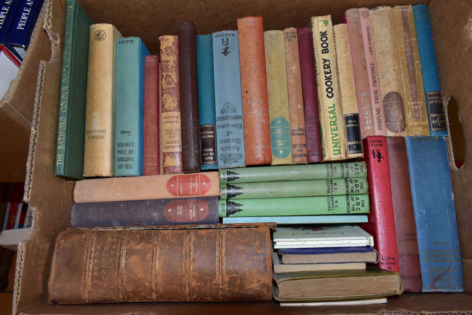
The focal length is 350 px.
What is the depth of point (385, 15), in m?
0.517
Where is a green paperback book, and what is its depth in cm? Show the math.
Position in the image: (294, 206)
Endpoints: (218, 209), (368, 203)
Size in pixels = √((368 − 218)² + (209 − 203)²) = 150 px
True size ≈ 20.7 cm
Distance from the camera = focal length × true size ÷ size in pixels = 350 × 20.7 ÷ 150 = 48.3 cm
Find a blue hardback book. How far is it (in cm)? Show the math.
Position in the image: (434, 214)
Endpoints: (424, 137), (444, 290)
Size in pixels = √((444 − 424)² + (290 − 137)²) = 154 px
True size ≈ 20.6 cm
Distance from the camera = focal length × true size ÷ size in pixels = 350 × 20.6 ÷ 154 = 46.8 cm
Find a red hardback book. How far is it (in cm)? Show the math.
Position in the image: (381, 202)
Endpoints: (373, 135), (387, 269)
Size in pixels = √((387 − 373)² + (269 − 135)²) = 135 px
True size ≈ 18.1 cm
Distance from the camera = focal length × true size ÷ size in pixels = 350 × 18.1 ÷ 135 = 46.9 cm
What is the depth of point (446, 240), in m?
0.461
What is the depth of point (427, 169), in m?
0.475
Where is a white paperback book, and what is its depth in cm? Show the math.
Position in the image: (321, 236)
Endpoints: (273, 236), (372, 236)
Size in pixels = 372 − 273 = 99 px
True size ≈ 12.8 cm
Distance from the camera = focal length × true size ÷ size in pixels = 350 × 12.8 ÷ 99 = 45.3 cm
